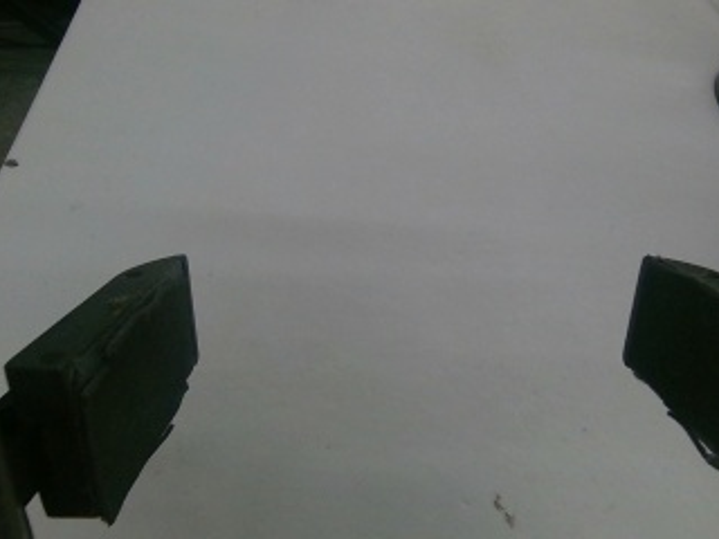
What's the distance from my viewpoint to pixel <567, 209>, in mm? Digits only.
208
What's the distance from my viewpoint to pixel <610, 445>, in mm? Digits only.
150
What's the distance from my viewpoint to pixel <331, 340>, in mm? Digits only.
155
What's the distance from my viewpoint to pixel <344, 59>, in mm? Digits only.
246
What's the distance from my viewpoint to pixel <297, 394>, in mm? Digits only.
144
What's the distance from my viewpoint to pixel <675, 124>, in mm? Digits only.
259
